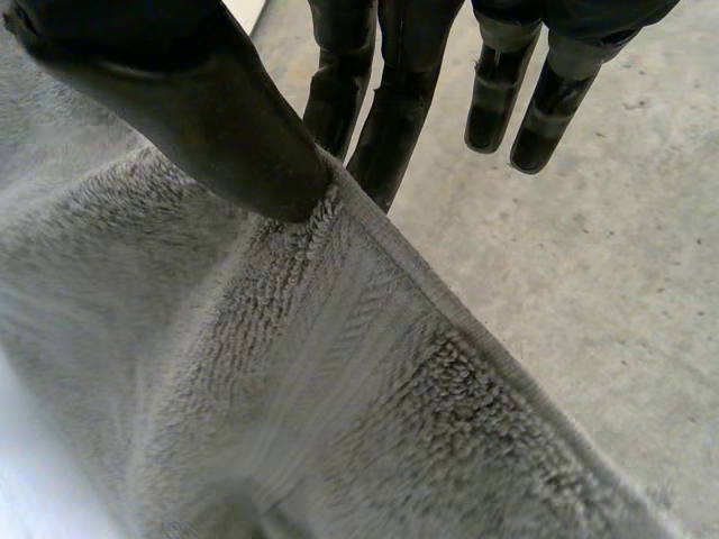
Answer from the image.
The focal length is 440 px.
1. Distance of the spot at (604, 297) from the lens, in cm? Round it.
62 cm.
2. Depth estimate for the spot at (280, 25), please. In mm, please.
929 mm.
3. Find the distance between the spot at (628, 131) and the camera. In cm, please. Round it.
61 cm.
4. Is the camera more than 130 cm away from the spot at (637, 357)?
Nope.
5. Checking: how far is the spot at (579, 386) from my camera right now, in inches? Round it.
25 in.
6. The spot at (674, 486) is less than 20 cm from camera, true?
Nope.
